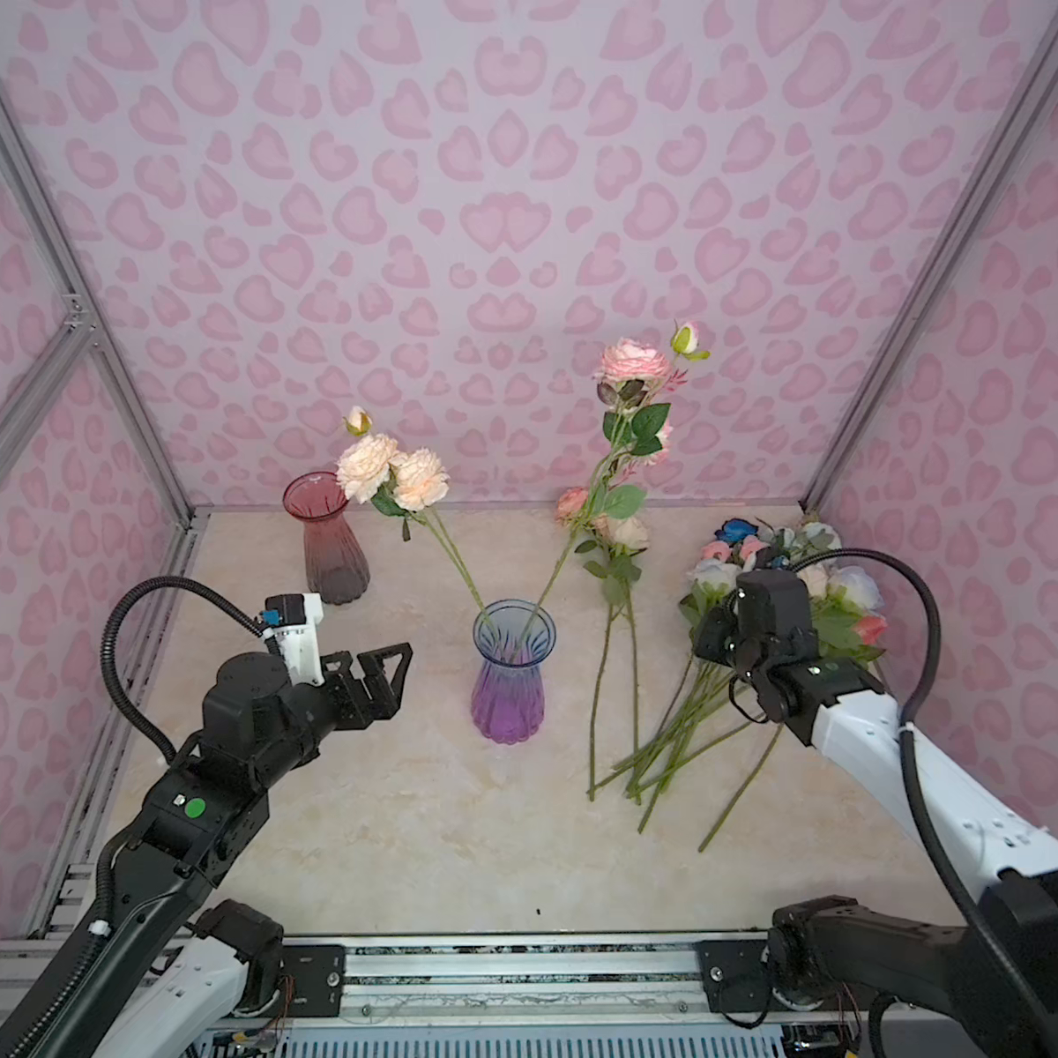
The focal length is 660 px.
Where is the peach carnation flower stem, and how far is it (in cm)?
(404, 485), 70.8 cm
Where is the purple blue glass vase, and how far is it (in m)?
(517, 637), 0.827 m
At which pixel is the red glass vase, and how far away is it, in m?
(336, 564), 1.035 m
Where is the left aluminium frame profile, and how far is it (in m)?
(85, 336), 0.907 m
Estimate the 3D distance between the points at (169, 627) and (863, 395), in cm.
119.3
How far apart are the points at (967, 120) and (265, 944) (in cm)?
121.9
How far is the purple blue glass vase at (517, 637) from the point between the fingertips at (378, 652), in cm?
18.8
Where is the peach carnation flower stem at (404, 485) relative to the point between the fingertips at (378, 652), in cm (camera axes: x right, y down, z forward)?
3.0, -18.3, -2.1
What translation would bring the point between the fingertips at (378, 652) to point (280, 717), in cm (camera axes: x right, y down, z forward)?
-5.8, 2.9, -18.1
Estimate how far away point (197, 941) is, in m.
0.638
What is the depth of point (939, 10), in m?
0.716
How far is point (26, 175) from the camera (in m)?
0.801
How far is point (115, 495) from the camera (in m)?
1.067
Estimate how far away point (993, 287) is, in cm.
84.7
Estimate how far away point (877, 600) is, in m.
0.976
